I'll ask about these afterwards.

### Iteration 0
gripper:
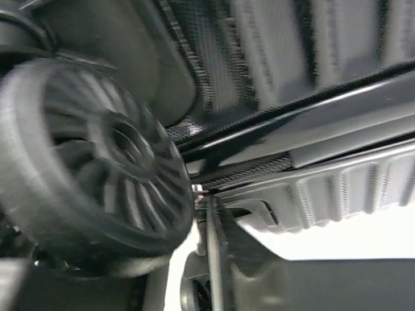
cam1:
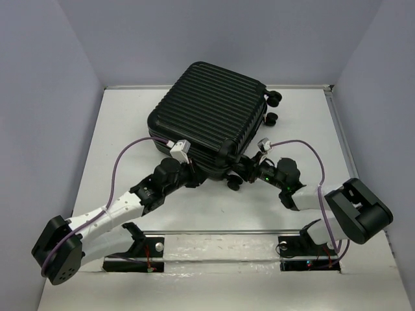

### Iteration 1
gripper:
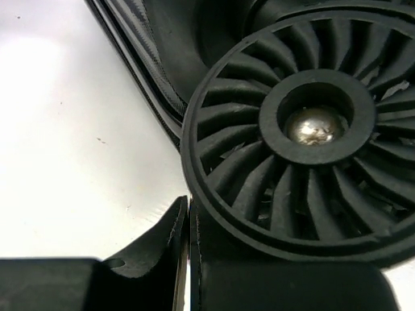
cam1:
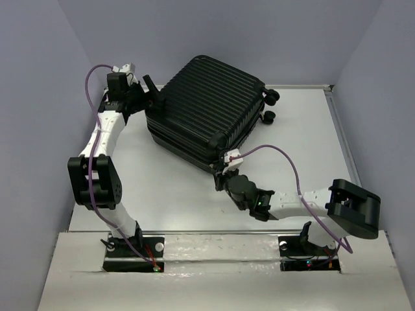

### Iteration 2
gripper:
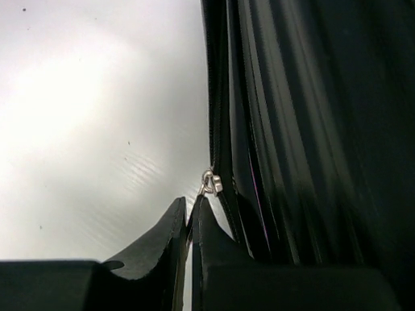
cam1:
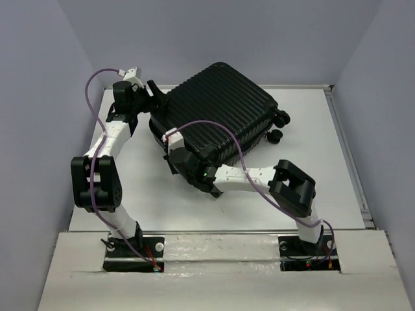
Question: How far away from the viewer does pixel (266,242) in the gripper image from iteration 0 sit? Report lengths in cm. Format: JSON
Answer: {"estimate_cm": 23.2}

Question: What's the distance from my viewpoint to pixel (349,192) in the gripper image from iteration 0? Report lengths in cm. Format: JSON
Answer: {"estimate_cm": 19.9}

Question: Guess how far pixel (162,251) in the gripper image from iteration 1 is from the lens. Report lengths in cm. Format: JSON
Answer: {"estimate_cm": 8.4}

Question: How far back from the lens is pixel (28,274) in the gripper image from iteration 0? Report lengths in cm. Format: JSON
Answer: {"estimate_cm": 3.6}

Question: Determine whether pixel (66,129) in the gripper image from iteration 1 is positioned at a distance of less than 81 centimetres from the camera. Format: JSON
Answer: {"estimate": true}

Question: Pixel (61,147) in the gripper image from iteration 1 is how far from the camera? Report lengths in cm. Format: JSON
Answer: {"estimate_cm": 34.0}

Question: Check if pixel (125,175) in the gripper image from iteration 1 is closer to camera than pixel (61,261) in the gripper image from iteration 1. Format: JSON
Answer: {"estimate": false}

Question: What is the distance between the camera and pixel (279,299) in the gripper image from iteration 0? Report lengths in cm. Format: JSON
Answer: {"estimate_cm": 3.8}

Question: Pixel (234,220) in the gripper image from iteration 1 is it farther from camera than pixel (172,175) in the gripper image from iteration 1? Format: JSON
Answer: {"estimate": false}

